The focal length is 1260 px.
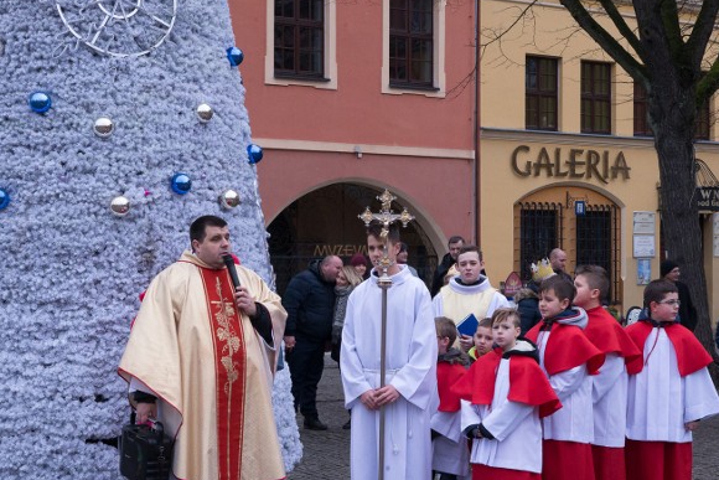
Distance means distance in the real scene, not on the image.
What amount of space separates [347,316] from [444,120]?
15.1 meters

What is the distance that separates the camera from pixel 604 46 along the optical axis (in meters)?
16.1

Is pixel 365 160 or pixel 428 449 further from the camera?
pixel 365 160

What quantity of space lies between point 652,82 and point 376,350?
9.40m

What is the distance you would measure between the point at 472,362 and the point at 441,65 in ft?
49.8

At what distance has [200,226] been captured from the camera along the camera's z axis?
6965 millimetres

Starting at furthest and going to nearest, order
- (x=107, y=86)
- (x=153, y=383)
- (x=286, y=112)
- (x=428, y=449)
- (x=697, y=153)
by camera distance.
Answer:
(x=697, y=153)
(x=286, y=112)
(x=107, y=86)
(x=428, y=449)
(x=153, y=383)

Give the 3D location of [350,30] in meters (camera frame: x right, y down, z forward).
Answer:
(-0.16, -3.57, 21.55)

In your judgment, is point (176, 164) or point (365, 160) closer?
point (176, 164)

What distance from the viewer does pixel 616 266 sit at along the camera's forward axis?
24823 mm

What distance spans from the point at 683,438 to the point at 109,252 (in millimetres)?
4234

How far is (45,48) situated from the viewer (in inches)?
365

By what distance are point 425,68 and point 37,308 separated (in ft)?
47.4

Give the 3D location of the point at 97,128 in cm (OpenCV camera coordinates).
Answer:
(-189, -81, 916)

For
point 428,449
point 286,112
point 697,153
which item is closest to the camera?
point 428,449

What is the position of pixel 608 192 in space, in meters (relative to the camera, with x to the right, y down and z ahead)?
(4.87, -0.92, 24.60)

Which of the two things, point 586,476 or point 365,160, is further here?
point 365,160

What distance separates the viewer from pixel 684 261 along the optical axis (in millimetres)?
16374

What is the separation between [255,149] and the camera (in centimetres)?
1000

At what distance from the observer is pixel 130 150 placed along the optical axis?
30.5 ft

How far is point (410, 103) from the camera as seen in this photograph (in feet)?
73.2

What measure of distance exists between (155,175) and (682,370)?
402 centimetres

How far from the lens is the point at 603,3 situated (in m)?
16.0
